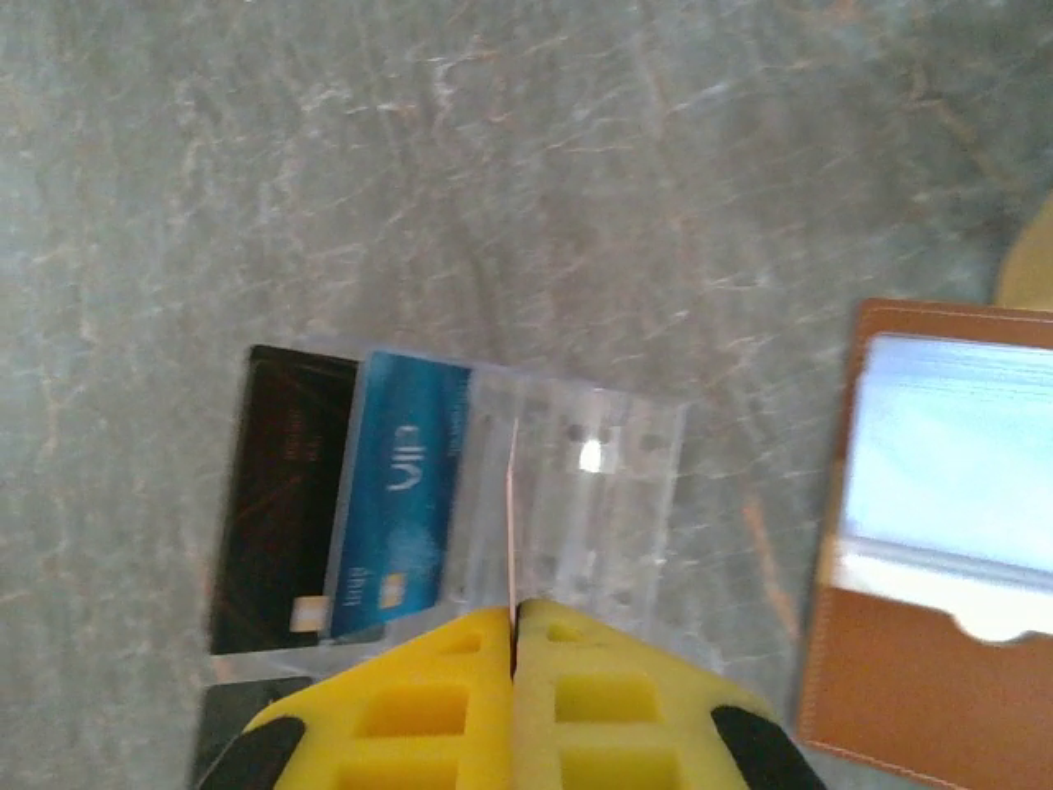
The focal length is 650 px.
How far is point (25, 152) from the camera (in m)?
0.390
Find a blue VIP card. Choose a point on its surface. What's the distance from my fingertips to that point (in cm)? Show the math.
Where the fingertips would meet: pixel (526, 636), depth ≈ 9.4 cm
Blue VIP card: pixel (403, 451), depth ≈ 20.4 cm
Ahead = object depth - fingertip depth = 20.4 - 9.4 = 11.0 cm
Right of the fingertips ≈ -3.7 cm
Down from the fingertips ≈ -1.7 cm
Total distance = √(ahead² + right² + down²) = √(11.0² + (-3.7)² + (-1.7)²) = 11.7 cm
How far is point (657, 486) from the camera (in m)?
0.252
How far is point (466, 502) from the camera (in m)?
0.237
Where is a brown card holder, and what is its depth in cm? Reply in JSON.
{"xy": [918, 700], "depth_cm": 21.5}
